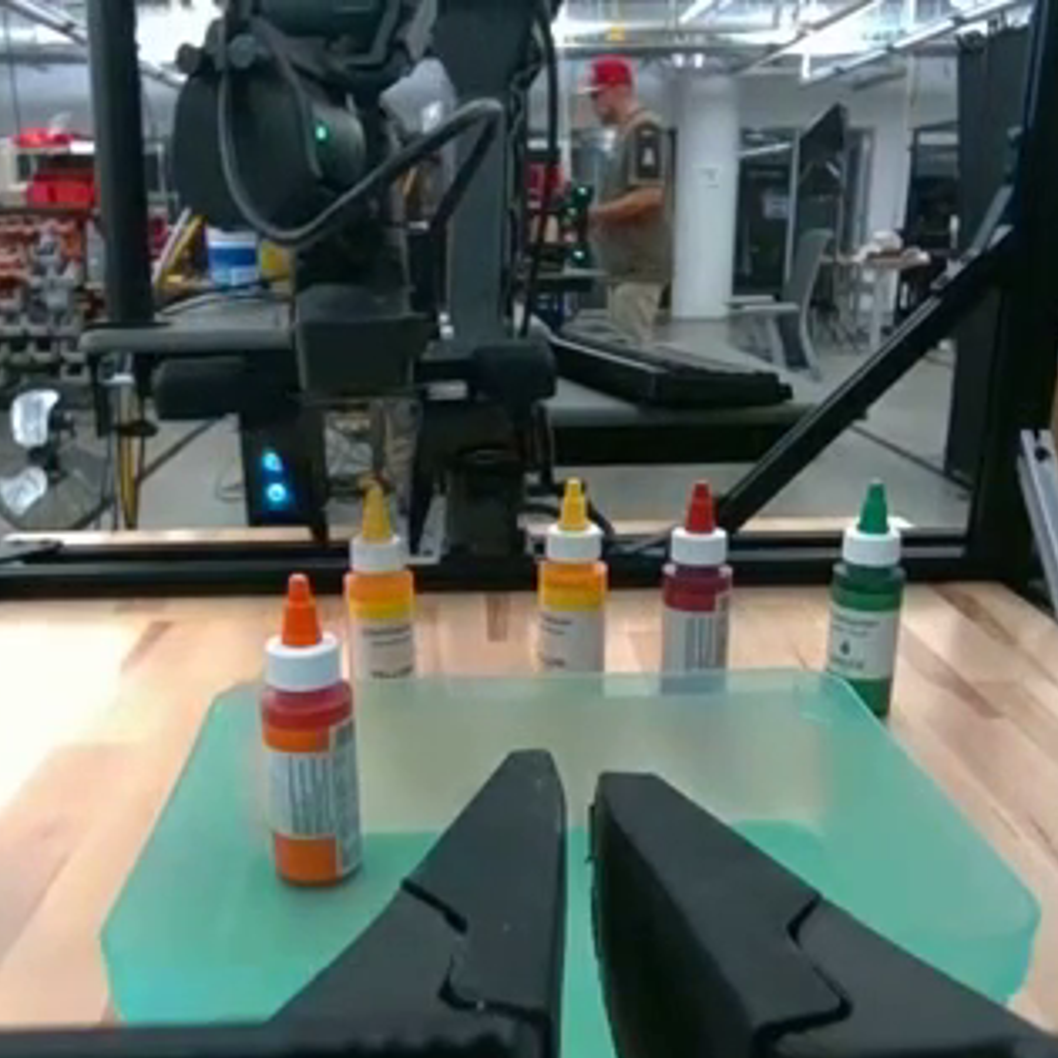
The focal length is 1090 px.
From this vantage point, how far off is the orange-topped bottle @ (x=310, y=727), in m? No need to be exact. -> 0.42 metres
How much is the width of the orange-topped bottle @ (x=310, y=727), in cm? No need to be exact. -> 4 centimetres
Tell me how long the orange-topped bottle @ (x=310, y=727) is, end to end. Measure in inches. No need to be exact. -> 5 inches
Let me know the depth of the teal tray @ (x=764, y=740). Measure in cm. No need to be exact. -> 50 centimetres
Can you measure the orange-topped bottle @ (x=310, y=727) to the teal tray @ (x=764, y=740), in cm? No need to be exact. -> 21 centimetres
